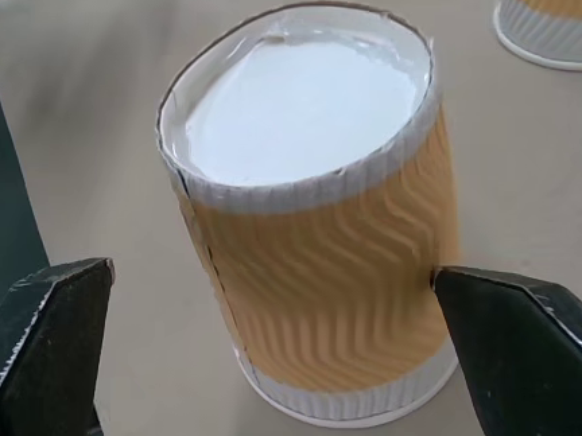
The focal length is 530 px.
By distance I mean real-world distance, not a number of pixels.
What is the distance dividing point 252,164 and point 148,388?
9.9 cm

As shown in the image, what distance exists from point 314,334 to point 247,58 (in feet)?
0.196

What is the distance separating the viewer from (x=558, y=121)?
7.81 inches

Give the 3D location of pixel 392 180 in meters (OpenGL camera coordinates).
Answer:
(0.017, 0.006, -0.091)

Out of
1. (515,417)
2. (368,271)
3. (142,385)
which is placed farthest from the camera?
(142,385)

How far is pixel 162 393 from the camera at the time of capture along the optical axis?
159mm

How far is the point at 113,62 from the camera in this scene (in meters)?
0.287

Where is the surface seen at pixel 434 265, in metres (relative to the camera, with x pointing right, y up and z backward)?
(0.028, -0.009, -0.111)

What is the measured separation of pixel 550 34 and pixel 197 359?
0.563 ft

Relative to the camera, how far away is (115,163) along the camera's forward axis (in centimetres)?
23.2

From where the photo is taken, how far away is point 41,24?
334 millimetres

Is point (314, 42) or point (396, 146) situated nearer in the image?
point (396, 146)

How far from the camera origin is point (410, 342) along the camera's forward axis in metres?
0.120

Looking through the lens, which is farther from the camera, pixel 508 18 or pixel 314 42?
pixel 508 18

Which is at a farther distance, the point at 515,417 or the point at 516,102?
the point at 516,102

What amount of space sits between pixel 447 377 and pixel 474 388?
57 millimetres

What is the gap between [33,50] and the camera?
1.035 feet

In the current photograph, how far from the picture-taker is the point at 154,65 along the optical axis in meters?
0.276

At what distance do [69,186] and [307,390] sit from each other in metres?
0.151

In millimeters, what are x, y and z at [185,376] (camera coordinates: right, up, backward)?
(-33, -49, -161)

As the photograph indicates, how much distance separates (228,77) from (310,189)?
39 millimetres

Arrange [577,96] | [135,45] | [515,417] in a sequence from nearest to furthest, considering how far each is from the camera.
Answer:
[515,417] < [577,96] < [135,45]

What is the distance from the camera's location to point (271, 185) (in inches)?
3.45
